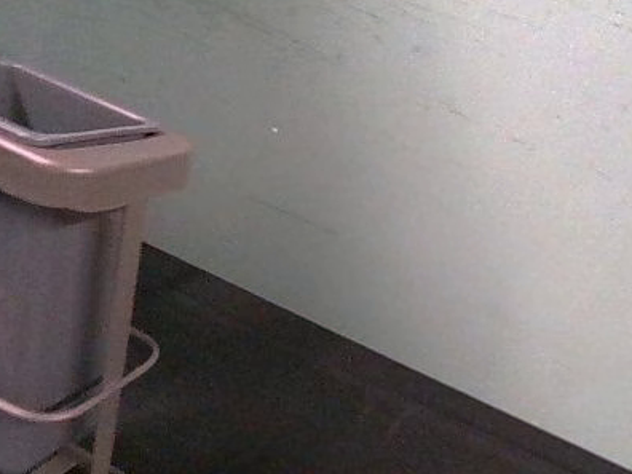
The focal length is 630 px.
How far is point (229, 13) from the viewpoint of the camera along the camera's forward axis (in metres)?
0.744

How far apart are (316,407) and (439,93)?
0.420 meters

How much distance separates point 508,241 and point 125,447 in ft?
1.658

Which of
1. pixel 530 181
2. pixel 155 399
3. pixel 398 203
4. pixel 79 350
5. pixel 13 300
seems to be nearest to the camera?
pixel 13 300

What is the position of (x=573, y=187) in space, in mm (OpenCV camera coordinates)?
(269, -52, 644)

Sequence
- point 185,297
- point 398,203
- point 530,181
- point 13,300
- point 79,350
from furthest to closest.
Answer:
point 398,203 > point 530,181 > point 185,297 > point 79,350 > point 13,300

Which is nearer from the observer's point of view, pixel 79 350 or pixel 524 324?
pixel 79 350

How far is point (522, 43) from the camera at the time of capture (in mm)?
625

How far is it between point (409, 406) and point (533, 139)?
373 millimetres

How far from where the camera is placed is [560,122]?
631 mm

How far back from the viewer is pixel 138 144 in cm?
19.2

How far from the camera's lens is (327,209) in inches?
30.37

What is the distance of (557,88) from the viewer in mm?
624

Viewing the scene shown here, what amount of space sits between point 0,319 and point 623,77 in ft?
1.925

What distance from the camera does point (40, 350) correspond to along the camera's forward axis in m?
0.200

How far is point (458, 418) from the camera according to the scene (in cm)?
38.6

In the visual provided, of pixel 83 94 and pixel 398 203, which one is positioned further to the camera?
pixel 398 203

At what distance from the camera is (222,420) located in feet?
1.098

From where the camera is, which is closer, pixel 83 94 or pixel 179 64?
pixel 83 94

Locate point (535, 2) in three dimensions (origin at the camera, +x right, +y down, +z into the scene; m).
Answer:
(0.211, -0.224, 0.609)

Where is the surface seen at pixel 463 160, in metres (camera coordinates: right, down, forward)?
(0.161, -0.083, 0.684)

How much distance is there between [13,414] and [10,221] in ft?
0.203

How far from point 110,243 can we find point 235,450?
6.27 inches
